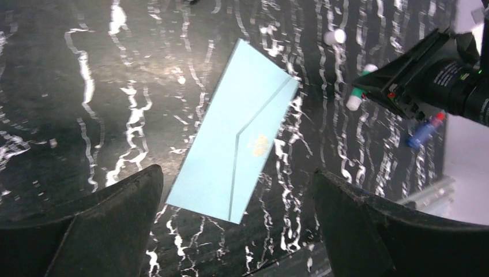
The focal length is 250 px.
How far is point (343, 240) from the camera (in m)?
0.104
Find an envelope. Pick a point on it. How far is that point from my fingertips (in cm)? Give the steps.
Where the fingertips would meet: pixel (236, 170), depth: about 14.9 cm
Envelope: pixel (236, 133), depth: about 32.5 cm
Ahead = object depth - fingertip depth = 32.5 - 14.9 = 17.6 cm
Right of the fingertips: about -0.2 cm
Down from the fingertips: about -2.8 cm
Total distance = sqrt(ahead^2 + right^2 + down^2) = sqrt(17.6^2 + (-0.2)^2 + (-2.8)^2) = 17.8 cm
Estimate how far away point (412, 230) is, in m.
0.062
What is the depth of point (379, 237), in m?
0.077
